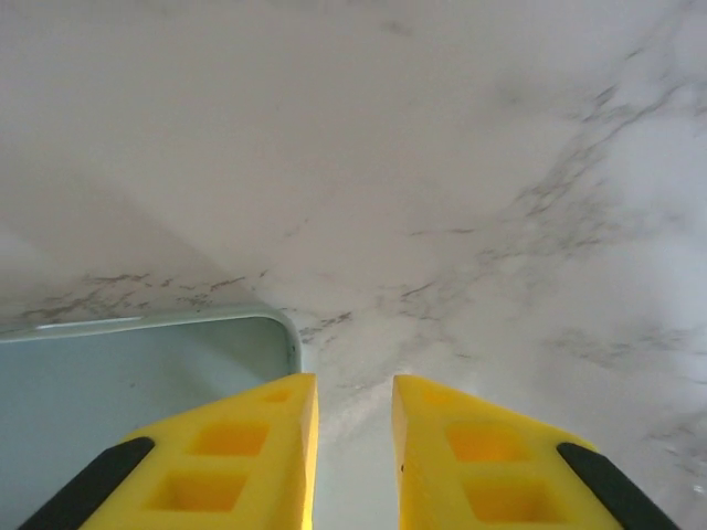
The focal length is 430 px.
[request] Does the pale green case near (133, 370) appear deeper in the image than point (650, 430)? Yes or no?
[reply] no
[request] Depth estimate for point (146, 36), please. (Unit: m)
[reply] 0.113 metres
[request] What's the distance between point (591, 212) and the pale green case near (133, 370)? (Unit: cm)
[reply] 17.8 centimetres
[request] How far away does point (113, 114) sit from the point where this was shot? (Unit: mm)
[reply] 111 millimetres
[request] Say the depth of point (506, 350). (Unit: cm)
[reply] 16.5 centimetres
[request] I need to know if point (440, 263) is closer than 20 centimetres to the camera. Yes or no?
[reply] yes
